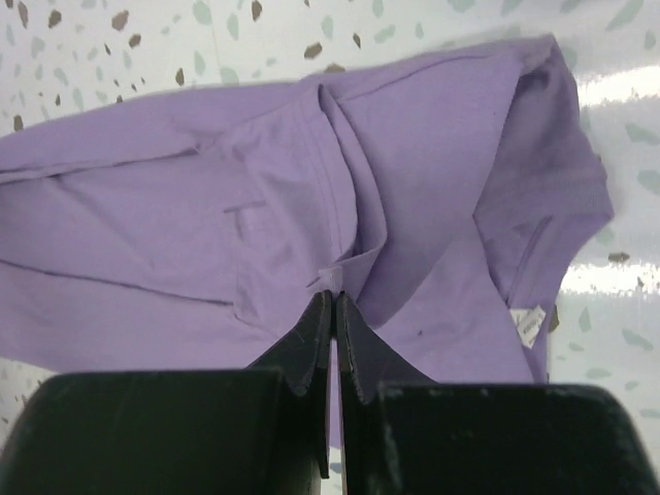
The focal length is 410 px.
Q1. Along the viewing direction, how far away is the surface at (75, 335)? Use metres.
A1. 0.456 metres.

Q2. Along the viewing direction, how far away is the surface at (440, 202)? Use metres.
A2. 0.246 metres.

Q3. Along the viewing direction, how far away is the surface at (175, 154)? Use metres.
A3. 0.335 metres.

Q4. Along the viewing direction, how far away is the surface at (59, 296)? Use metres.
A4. 0.452 metres.

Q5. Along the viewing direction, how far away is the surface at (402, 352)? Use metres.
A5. 0.298 metres.

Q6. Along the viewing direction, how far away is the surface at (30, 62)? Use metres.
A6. 0.372 metres.

